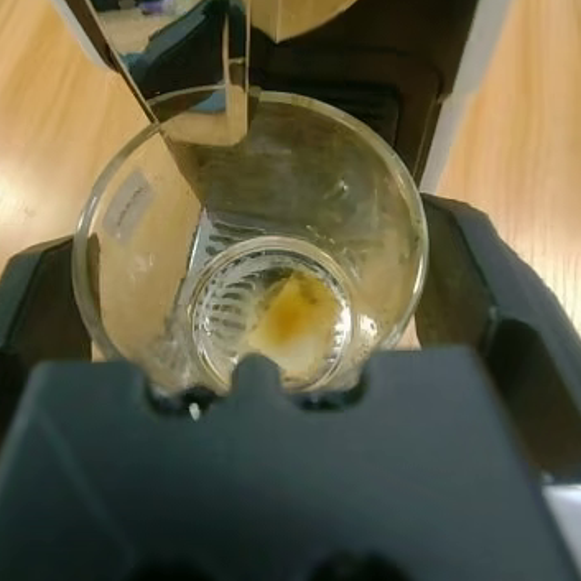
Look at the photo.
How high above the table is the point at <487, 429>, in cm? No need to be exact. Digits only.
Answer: 16
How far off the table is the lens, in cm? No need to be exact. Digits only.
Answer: 21
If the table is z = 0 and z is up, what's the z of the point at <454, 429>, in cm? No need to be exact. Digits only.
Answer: 16
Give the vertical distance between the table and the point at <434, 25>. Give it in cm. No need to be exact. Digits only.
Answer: 14
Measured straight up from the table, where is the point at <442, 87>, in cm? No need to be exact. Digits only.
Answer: 12
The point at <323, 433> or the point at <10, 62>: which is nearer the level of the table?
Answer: point at <10, 62>
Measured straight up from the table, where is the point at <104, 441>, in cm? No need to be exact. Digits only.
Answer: 16
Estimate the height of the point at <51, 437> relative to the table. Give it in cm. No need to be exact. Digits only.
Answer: 16
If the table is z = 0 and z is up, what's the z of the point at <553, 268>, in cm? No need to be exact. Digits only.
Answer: 0
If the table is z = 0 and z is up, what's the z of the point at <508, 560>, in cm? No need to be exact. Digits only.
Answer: 16
